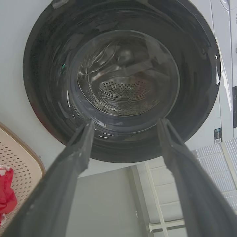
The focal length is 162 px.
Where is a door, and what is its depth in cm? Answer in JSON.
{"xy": [123, 20], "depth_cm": 35.6}
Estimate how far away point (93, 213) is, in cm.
95.6
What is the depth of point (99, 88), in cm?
50.9
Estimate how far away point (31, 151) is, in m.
0.50
